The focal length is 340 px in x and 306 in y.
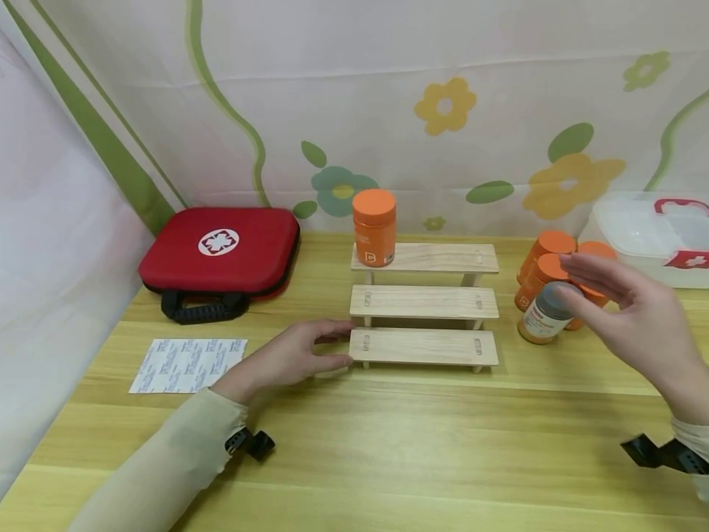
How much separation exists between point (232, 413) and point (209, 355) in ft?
0.61

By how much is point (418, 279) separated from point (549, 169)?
286 mm

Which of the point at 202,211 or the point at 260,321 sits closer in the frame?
the point at 260,321

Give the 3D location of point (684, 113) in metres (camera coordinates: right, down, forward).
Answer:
(0.453, -0.233, 0.449)

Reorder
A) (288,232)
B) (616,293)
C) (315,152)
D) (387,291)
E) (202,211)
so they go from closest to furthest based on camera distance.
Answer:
(616,293), (387,291), (315,152), (288,232), (202,211)

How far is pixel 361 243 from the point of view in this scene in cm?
43.7

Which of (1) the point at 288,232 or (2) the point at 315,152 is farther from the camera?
(1) the point at 288,232

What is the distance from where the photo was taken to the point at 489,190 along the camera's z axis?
568 millimetres

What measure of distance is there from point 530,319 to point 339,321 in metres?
0.27

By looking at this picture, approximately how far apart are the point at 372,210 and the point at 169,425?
32.7 centimetres

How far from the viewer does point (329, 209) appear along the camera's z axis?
2.136ft

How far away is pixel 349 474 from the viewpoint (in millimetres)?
411

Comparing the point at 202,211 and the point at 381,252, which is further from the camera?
the point at 202,211

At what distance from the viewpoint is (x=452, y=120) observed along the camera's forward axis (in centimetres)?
46.9

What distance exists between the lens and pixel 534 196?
577 mm

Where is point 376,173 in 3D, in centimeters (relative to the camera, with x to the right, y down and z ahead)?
(3.7, -17.0, 56.5)

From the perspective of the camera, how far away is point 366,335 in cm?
48.5

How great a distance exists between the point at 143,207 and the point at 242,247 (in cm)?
19.5

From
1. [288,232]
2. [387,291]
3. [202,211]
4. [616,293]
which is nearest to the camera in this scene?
[616,293]

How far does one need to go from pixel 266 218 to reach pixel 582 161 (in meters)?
0.54

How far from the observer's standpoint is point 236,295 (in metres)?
0.55

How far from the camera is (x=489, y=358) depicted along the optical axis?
451 millimetres

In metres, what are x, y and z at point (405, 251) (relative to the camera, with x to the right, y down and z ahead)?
(0.072, -0.022, 0.476)
